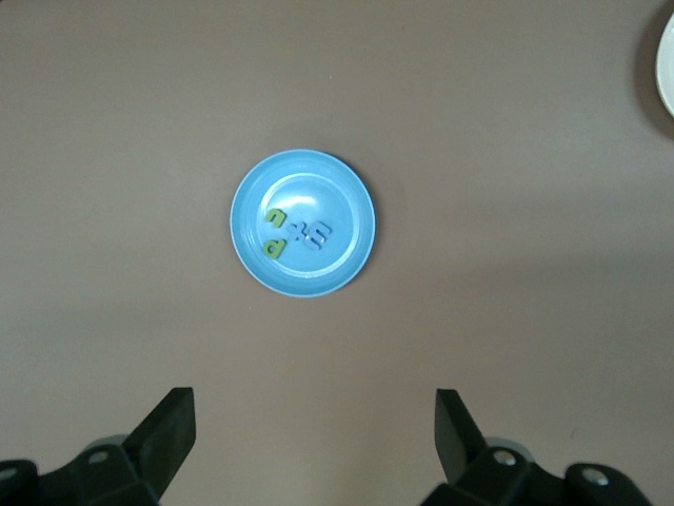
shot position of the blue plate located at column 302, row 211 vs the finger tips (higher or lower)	Higher.
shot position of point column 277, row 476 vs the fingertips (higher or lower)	Lower.
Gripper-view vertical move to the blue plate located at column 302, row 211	Up.
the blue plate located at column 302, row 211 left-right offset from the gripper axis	1.7 inches left.
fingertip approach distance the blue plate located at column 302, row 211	16.3 inches.
